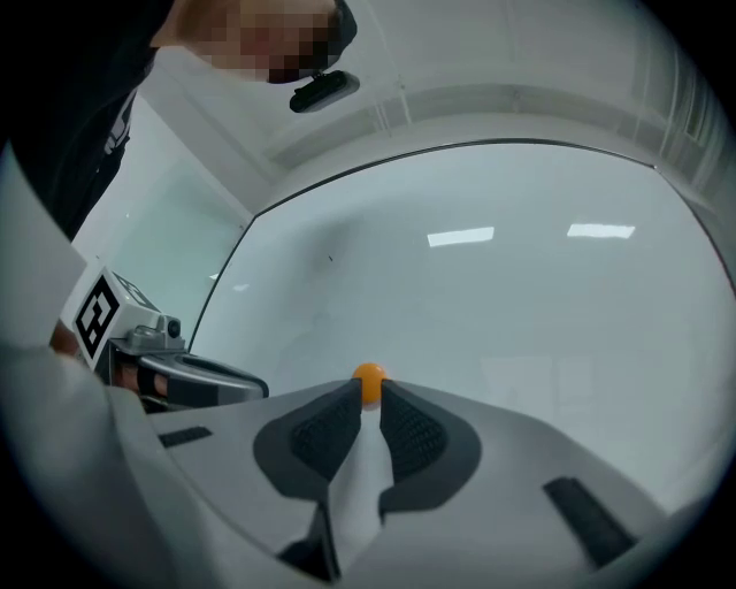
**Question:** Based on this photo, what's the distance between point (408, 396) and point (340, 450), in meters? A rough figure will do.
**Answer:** Roughly 0.05 meters.

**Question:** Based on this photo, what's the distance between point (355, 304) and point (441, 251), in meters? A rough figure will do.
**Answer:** Roughly 0.10 meters.

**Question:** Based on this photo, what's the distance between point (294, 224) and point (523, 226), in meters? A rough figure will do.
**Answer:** Roughly 0.37 meters.

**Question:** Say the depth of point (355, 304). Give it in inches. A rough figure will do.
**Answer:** Roughly 7 inches.

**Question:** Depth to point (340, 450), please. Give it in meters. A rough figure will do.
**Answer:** Roughly 0.08 meters.

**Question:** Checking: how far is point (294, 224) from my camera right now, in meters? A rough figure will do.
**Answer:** Roughly 0.33 meters.

